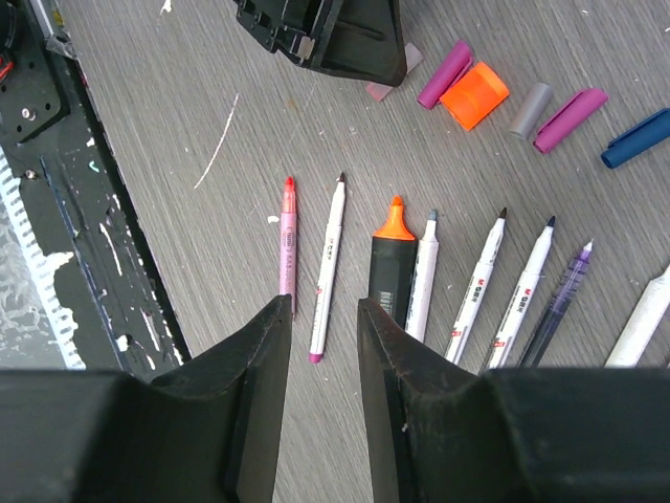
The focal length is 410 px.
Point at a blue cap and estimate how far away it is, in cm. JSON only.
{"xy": [652, 130], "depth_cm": 21.8}
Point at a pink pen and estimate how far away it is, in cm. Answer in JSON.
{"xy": [289, 210], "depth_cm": 29.1}
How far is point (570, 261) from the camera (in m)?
0.244
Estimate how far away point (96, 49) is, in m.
0.343
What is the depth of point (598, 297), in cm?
24.1
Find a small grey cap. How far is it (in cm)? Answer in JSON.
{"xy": [538, 99], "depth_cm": 23.4}
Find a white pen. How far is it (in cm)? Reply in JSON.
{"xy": [333, 230], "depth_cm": 28.2}
